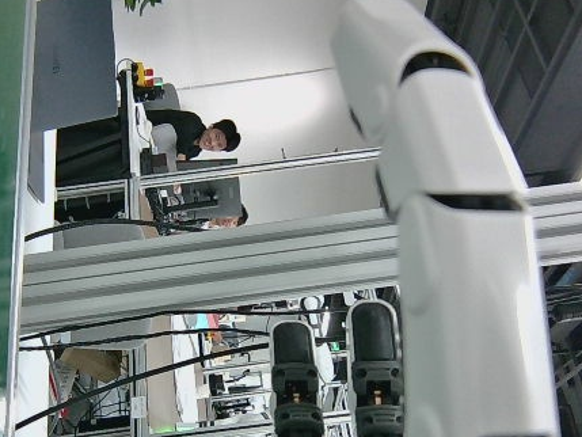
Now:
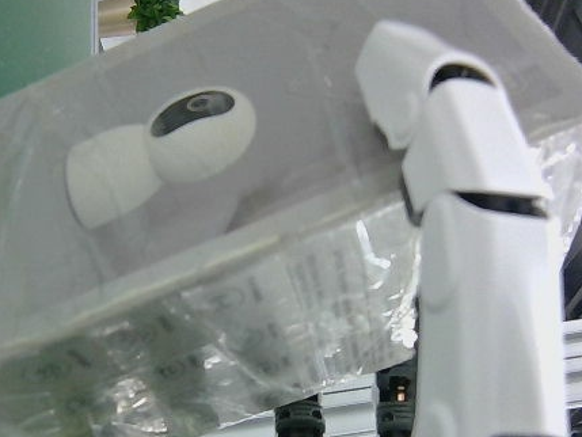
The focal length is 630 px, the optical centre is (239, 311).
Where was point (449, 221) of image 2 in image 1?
moved
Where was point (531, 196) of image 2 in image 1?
moved
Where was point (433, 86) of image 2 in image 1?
moved
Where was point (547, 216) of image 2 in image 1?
moved
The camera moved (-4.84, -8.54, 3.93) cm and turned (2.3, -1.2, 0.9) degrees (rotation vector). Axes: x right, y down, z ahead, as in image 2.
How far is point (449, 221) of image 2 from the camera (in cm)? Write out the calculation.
In image 1: it moved, so can't triangulate
Depth by eye: about 8.8 cm
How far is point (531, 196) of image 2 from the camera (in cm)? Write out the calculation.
In image 1: it moved, so can't triangulate
Depth by eye: about 8.7 cm
